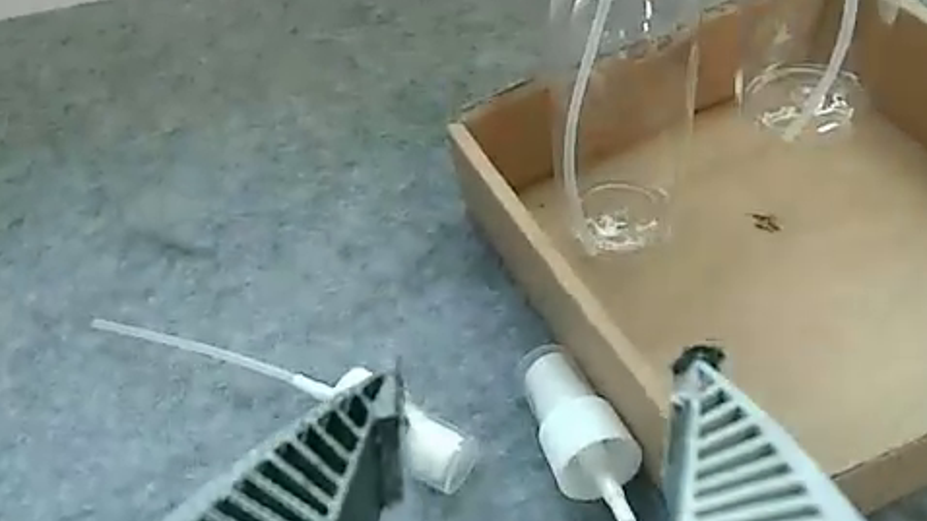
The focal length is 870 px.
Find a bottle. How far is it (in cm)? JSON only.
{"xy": [627, 12], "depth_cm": 22.6}
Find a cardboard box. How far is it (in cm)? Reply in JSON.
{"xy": [881, 322], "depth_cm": 25.6}
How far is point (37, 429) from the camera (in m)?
0.278
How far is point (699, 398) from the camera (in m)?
0.117
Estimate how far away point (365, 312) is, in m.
0.288
